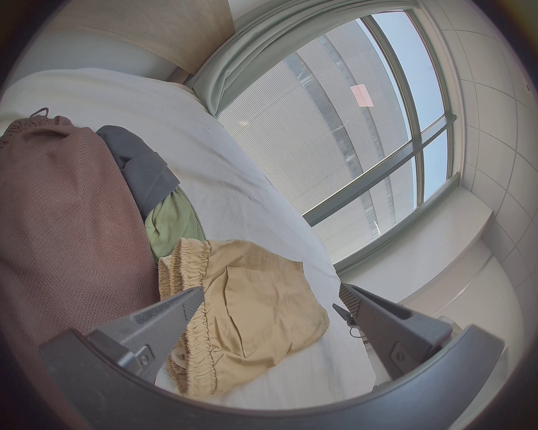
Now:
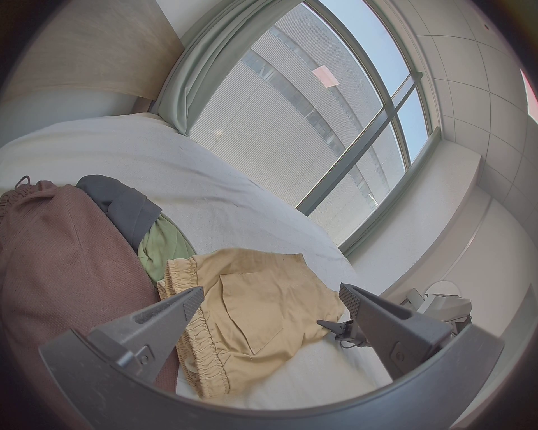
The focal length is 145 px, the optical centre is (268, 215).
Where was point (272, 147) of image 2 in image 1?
[295, 151]
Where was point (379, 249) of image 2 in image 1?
[372, 277]
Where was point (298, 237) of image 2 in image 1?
[300, 246]
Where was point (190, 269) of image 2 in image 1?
[202, 253]
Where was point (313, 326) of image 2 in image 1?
[300, 337]
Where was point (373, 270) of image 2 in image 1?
hidden
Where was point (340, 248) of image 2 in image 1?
[334, 266]
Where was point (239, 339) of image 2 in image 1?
[234, 339]
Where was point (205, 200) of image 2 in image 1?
[222, 185]
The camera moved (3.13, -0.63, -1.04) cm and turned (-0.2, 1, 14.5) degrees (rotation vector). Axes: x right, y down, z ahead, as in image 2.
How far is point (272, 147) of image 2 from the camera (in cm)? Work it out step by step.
Match in image 1: (295, 151)
Lens distortion: small
Corrected for the turn = (295, 151) rotated by (0.2, -1, -14.5) degrees = (276, 146)
Disparity in x = 276 - 272 = 4 px, too small to triangulate
Depth ≈ 119.3 cm
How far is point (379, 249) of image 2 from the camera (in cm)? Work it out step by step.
Match in image 1: (372, 277)
Lens distortion: too large to triangulate
Depth ≈ 166.4 cm
